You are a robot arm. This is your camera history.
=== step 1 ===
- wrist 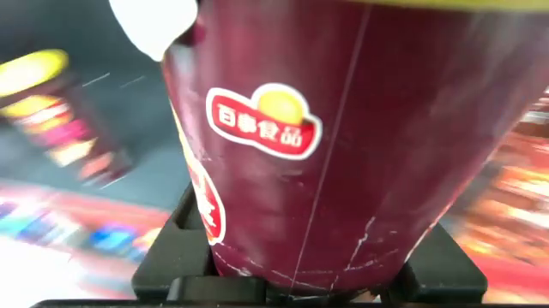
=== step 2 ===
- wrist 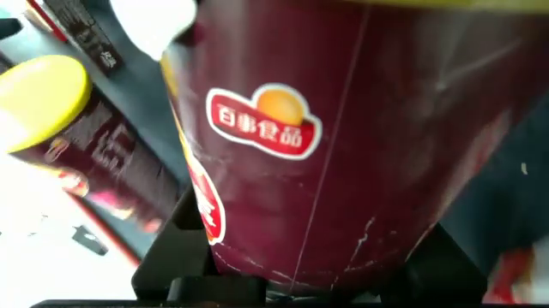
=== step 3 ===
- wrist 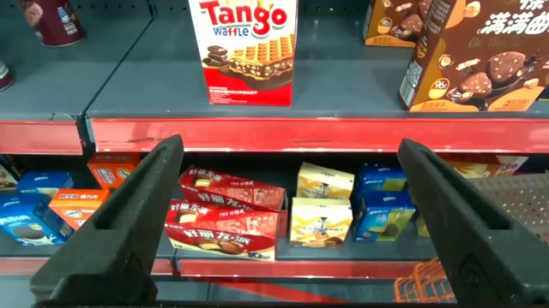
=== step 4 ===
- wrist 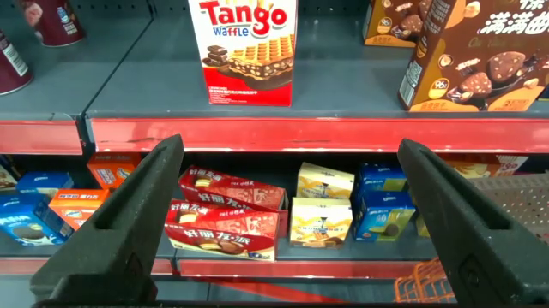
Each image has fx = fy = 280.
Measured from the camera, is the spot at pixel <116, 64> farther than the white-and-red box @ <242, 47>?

yes

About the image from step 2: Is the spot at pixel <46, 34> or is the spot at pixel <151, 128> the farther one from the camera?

the spot at pixel <46, 34>

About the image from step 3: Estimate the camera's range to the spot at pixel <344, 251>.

approximately 66.1 cm

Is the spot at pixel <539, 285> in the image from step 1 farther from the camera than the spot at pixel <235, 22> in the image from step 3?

yes

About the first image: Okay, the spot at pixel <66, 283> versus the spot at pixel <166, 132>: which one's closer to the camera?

the spot at pixel <66, 283>

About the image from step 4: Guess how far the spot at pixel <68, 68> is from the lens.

approximately 42.6 cm

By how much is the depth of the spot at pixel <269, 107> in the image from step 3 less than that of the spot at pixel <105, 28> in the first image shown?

18.2 cm

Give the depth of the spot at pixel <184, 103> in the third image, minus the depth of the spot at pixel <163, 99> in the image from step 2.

-10.6 cm

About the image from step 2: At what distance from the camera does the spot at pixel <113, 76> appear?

approximately 52.3 cm

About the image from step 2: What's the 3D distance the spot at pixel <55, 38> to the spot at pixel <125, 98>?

approximately 24.5 cm

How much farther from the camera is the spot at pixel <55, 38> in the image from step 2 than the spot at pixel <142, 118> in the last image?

21.9 cm

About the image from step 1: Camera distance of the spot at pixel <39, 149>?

approximately 53.9 cm

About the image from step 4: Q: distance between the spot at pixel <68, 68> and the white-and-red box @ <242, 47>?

approximately 29.6 cm

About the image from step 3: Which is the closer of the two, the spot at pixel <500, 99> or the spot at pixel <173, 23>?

the spot at pixel <500, 99>

